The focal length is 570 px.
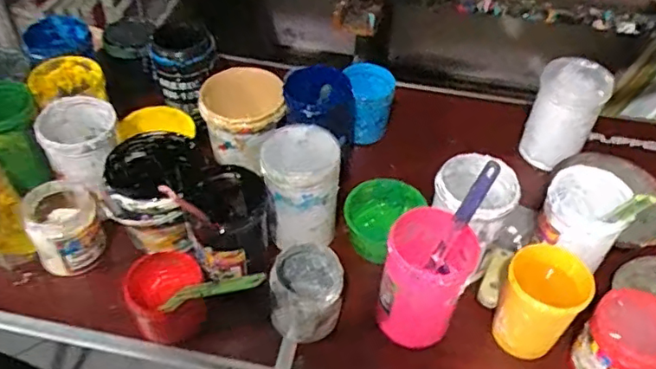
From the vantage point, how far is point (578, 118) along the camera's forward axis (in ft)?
2.936

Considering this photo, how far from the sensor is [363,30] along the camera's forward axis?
4.069 feet

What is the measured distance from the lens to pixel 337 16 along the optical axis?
1218mm

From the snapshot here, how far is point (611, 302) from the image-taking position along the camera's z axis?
65.2 centimetres

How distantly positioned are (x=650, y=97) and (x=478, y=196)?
1375 mm

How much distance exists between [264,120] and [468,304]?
38.4 centimetres

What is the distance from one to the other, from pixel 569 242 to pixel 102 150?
603 millimetres

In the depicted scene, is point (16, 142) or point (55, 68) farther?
point (55, 68)

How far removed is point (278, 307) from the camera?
0.665 metres

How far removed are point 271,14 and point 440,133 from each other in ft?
2.335

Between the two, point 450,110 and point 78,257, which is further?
point 450,110

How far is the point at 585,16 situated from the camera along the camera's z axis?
1219 millimetres

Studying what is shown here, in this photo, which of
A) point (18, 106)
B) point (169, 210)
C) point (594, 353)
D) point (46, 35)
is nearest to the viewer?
point (594, 353)

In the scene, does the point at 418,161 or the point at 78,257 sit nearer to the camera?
the point at 78,257

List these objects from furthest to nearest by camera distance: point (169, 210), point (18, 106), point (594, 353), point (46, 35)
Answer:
point (46, 35) → point (18, 106) → point (169, 210) → point (594, 353)

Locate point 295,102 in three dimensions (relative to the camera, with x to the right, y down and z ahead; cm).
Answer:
(-4.7, -11.8, 82.9)

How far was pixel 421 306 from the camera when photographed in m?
0.644

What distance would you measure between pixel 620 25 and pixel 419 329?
891 millimetres

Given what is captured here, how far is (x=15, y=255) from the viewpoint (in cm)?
77.8

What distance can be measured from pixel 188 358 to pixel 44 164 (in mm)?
351

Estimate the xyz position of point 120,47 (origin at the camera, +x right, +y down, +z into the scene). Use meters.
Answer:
(-0.364, -0.241, 1.007)

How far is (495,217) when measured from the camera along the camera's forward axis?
26.86 inches

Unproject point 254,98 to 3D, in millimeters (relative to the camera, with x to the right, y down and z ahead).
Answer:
(-121, -143, 952)
